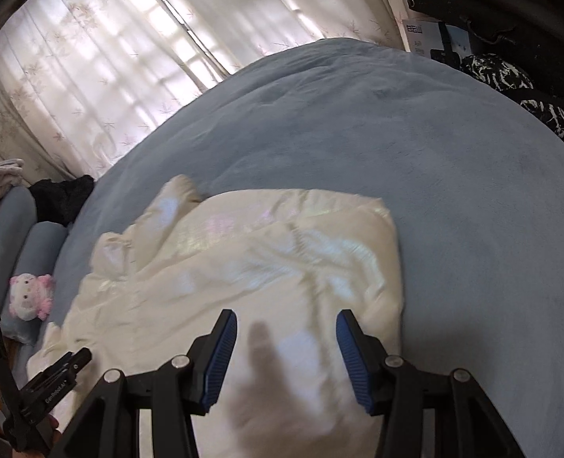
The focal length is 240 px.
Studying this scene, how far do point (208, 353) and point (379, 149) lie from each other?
0.26m

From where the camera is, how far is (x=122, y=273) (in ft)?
0.95

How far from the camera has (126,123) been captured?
3.174 feet

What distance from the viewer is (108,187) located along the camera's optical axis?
770 mm

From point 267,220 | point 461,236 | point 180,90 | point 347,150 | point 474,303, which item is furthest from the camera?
point 180,90

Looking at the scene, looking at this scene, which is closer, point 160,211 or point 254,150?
point 160,211

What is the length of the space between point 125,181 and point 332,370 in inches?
30.92

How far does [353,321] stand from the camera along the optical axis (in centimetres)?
9.8

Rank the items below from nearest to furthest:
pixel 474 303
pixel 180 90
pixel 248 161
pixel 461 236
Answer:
pixel 474 303, pixel 461 236, pixel 248 161, pixel 180 90

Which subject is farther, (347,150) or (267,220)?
(347,150)

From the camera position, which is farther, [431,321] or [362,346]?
[431,321]

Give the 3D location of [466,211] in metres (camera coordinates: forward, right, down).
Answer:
(0.157, 0.152, -0.018)

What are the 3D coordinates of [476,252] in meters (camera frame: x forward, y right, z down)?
(0.136, 0.143, 0.013)

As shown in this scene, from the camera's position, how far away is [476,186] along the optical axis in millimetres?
165

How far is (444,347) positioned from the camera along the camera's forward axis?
0.366 ft

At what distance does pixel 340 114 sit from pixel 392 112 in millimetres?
79

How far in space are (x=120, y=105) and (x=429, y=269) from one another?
4.434 ft

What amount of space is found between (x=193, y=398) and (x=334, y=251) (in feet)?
0.38

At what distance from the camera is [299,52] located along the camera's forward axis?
67.9cm

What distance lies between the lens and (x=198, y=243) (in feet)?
0.82

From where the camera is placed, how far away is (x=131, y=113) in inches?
37.26

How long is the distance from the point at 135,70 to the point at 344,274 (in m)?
1.27

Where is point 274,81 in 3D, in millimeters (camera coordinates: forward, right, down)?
(558, -20, -394)
